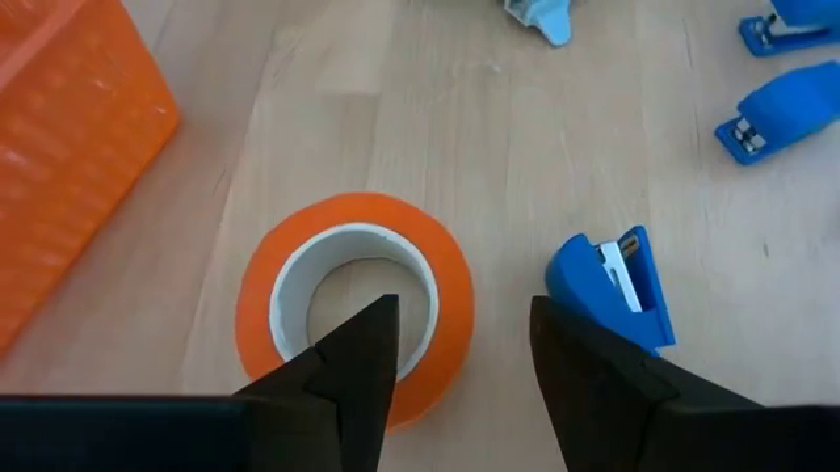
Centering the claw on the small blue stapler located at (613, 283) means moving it 38 mm right and 8 mm up.
